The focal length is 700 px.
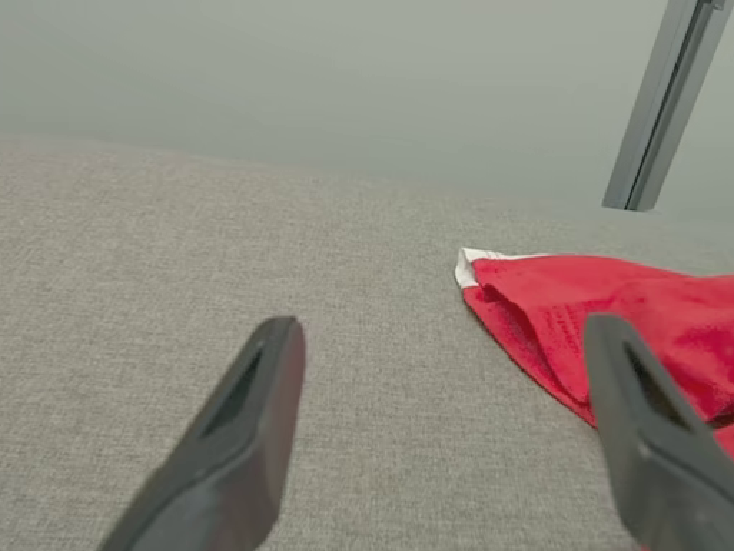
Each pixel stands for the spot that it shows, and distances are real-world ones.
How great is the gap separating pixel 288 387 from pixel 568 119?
65.9 cm

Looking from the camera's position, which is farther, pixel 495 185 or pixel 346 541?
pixel 495 185

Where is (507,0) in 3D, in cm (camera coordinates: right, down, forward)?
(12.8, -25.4, 63.5)

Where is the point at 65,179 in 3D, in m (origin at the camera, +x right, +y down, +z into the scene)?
(-0.164, -0.053, 0.406)

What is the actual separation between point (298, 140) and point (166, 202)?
1.118 ft

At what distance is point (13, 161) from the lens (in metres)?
0.43

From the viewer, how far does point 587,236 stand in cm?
40.8

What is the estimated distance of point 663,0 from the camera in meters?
0.63

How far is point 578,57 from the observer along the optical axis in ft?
2.17

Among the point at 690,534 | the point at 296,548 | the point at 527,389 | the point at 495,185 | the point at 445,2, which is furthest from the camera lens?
the point at 495,185

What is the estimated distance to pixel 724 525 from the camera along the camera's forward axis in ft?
0.21

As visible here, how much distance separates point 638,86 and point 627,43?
1.88 inches

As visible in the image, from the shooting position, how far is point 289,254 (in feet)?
1.15

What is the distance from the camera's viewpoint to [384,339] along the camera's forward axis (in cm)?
29.8

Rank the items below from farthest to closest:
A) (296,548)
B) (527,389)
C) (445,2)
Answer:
(445,2) → (527,389) → (296,548)

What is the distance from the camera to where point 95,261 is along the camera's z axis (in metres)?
0.33

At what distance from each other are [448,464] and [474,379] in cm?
4.6

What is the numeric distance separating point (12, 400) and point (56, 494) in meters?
0.05

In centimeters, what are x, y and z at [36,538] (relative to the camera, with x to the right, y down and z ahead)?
(-9.2, 7.4, 21.3)

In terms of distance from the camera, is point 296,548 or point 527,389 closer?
point 296,548

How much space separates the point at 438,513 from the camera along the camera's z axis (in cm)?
22.7

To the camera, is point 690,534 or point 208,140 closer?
point 690,534

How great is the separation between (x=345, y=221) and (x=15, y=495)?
0.697 feet
